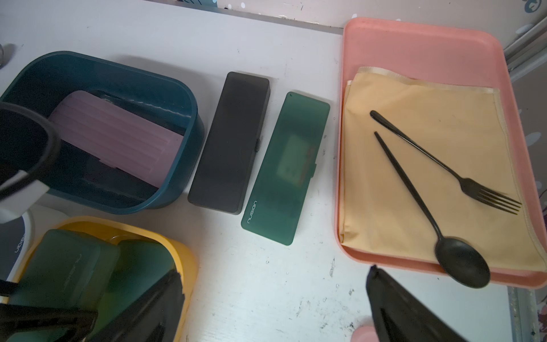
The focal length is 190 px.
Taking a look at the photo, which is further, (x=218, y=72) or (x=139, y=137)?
(x=218, y=72)

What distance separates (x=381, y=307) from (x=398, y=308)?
0.015m

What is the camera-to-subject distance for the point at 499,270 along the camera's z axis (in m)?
0.240

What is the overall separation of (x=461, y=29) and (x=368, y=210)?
36.4cm

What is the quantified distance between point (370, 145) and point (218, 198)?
22.8 centimetres

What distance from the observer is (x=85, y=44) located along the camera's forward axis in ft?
1.135

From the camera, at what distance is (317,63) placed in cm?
33.5

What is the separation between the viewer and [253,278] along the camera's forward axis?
24.5cm

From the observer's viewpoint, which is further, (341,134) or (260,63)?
(260,63)

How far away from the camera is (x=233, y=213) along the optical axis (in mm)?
248

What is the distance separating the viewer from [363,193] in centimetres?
25.9

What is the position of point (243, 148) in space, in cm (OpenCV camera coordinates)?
(-4.3, -2.6, 26.7)

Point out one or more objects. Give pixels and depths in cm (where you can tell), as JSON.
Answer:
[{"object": "dark blue box", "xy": [183, 124]}, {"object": "green case", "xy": [286, 168], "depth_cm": 26.2}, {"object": "spoon", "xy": [462, 264], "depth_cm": 22.8}, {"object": "pinkish case", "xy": [118, 136], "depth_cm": 26.9}, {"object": "black fork", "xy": [474, 186], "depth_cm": 26.8}, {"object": "black case", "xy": [229, 142], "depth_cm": 26.9}]

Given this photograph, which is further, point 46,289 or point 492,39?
point 492,39

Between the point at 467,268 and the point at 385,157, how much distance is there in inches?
5.93

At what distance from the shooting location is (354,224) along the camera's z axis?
0.808 feet

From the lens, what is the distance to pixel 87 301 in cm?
14.9

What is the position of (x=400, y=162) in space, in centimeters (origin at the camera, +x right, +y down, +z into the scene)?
(18.4, -0.9, 27.9)
